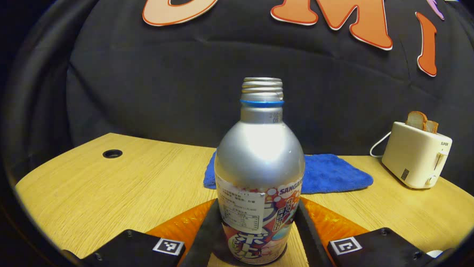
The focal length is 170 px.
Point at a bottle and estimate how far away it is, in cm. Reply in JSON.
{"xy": [260, 155], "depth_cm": 8.2}
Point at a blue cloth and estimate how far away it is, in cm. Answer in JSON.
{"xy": [331, 175], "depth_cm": 23.2}
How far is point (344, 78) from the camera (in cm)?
27.7
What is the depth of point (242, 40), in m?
0.251
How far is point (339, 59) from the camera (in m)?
0.262
